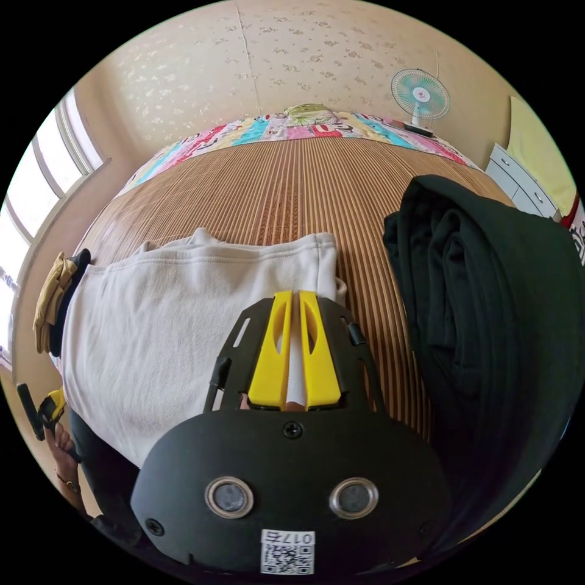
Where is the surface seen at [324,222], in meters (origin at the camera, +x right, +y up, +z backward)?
(0.047, 0.107, -0.222)

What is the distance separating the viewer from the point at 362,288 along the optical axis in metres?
0.17

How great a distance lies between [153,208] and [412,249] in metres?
0.53

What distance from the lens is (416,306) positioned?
0.11 meters

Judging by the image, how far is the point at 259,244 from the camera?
21.5 centimetres

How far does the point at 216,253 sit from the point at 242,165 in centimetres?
34.1

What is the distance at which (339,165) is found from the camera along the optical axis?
29.9cm

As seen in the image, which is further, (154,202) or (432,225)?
(154,202)

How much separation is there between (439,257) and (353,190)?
22.9 cm

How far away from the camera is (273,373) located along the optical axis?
68 millimetres

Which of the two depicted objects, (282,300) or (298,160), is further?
(298,160)

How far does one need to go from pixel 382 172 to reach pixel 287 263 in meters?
0.34

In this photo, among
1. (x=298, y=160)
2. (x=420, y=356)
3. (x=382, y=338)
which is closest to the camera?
(x=420, y=356)

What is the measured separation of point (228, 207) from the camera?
10.32 inches

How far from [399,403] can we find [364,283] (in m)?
0.12

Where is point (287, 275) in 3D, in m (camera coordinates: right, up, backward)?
(-0.004, 0.023, -0.164)

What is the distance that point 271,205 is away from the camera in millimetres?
251

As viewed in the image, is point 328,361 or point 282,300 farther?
point 282,300

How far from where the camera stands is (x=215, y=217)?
251 millimetres

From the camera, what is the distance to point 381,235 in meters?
0.20

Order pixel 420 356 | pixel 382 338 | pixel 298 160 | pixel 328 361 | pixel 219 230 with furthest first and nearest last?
pixel 298 160
pixel 219 230
pixel 382 338
pixel 420 356
pixel 328 361

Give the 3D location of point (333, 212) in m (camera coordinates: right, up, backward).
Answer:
(0.063, 0.127, -0.230)

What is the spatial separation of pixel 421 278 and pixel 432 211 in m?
0.05
